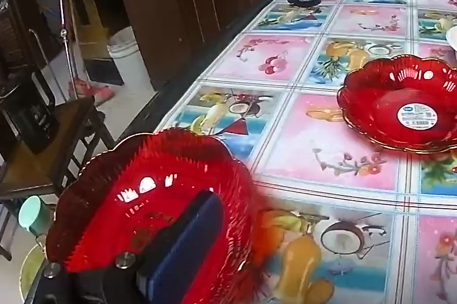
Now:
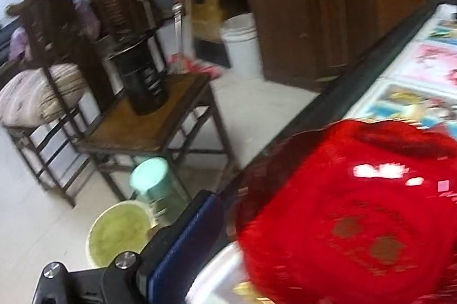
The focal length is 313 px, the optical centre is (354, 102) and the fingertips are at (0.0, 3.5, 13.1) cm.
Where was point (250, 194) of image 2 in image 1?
[65, 223]
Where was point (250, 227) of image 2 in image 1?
[73, 253]
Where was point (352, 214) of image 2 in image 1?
[145, 227]
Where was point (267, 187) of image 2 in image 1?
[78, 214]
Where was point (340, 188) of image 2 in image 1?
[134, 204]
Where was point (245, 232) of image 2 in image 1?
[70, 259]
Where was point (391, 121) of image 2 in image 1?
[171, 129]
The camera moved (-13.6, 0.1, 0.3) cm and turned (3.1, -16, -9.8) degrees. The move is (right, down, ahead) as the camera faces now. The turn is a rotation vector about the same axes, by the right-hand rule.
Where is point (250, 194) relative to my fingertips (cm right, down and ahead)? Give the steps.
Match in image 1: (65, 223)
Lens distortion: too large to triangulate
Estimated depth ≈ 25.8 cm
Right of the camera ≈ -9.2 cm
Down from the camera ≈ 8.2 cm
Offset = (right, down, depth) - fingertips = (-9.2, 8.2, 25.8) - (0.0, 3.5, 13.1) = (-9.2, 4.7, 12.7) cm
Would the fingertips close on that exact spot? no
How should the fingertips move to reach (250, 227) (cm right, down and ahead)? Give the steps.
Match in image 1: (73, 253)
Lens distortion: too large to triangulate
Estimated depth ≈ 23.9 cm
Right of the camera ≈ -8.8 cm
Down from the camera ≈ 10.6 cm
Offset = (right, down, depth) - fingertips = (-8.8, 10.6, 23.9) - (0.0, 3.5, 13.1) = (-8.8, 7.1, 10.8) cm
Would the fingertips close on that exact spot? no
